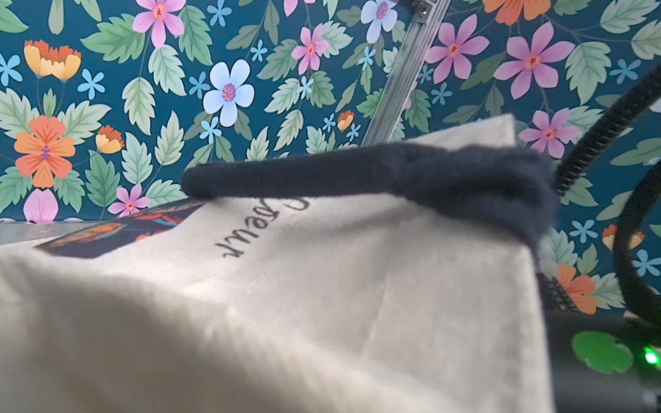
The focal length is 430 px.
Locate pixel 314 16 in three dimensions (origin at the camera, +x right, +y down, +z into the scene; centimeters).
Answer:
(-3.2, -25.6, 65.7)

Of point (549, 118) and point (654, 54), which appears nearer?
point (654, 54)

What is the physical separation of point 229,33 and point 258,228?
0.53 meters

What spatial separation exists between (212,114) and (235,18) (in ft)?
0.40

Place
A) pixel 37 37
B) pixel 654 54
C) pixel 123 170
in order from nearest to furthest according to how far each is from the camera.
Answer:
pixel 37 37 → pixel 123 170 → pixel 654 54

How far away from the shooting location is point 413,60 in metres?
0.82

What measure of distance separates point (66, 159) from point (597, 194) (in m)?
0.70

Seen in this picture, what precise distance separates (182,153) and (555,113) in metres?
0.53

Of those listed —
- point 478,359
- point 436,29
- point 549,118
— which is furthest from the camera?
point 436,29

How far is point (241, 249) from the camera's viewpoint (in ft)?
0.33

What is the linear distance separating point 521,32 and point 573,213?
10.22 inches

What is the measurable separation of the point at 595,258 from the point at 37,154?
737 millimetres

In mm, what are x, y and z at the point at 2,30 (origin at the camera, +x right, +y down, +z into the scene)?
(-335, -173, 382)

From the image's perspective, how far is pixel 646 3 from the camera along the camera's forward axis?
66.2cm

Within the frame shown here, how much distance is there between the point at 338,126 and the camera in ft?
2.59

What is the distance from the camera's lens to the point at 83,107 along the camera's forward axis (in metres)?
0.47

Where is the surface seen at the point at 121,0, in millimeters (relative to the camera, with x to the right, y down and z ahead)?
(-237, -220, 459)

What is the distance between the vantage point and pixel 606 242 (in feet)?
2.21

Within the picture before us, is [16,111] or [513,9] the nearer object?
[16,111]

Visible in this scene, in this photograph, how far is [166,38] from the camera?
51.2cm

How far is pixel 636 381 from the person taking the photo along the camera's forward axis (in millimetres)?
165

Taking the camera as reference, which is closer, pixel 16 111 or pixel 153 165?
pixel 16 111

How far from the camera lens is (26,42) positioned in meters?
0.40
